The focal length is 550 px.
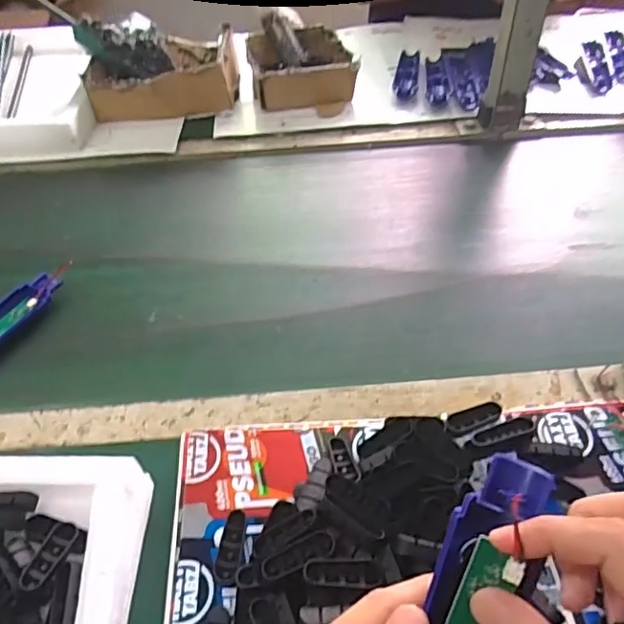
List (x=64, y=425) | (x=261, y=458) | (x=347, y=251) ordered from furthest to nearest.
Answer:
1. (x=347, y=251)
2. (x=64, y=425)
3. (x=261, y=458)

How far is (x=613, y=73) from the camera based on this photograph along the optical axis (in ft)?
2.907

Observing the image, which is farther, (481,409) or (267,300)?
(267,300)

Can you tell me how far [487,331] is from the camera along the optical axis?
0.545 m

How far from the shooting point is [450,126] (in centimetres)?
80.2

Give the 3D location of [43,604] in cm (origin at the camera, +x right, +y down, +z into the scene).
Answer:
(-16.8, 18.3, 34.6)

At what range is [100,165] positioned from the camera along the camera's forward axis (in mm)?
772

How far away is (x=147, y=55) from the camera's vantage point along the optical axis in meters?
0.834

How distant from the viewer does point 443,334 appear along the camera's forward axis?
0.535 metres

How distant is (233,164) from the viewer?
0.776 m

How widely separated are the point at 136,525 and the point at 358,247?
15.16 inches

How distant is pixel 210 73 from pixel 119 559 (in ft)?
2.222

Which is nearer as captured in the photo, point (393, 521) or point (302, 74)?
point (393, 521)

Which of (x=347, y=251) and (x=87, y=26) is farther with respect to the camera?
(x=87, y=26)

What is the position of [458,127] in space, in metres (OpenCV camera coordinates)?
(0.212, -0.266, 0.799)

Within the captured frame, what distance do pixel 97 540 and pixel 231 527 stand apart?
8.7 cm

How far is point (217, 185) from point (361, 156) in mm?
201

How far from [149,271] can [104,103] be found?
33.7 centimetres

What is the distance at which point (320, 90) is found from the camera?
32.25 inches

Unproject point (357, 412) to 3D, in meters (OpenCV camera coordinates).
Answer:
(0.039, 0.086, 0.471)

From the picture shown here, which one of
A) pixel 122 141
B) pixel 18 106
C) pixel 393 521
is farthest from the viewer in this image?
pixel 18 106

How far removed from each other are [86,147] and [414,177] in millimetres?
460

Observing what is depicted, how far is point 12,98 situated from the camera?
88.8 centimetres
